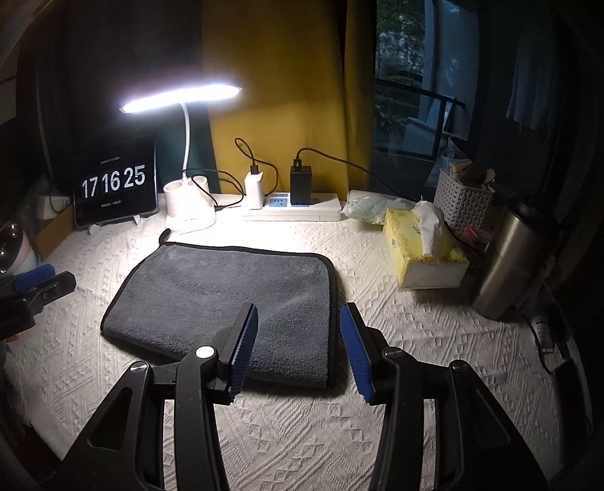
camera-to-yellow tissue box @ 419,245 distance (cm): 26
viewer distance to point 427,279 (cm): 26
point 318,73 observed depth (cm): 30
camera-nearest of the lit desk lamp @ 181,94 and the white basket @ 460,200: lit desk lamp
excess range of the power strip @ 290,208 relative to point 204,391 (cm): 37
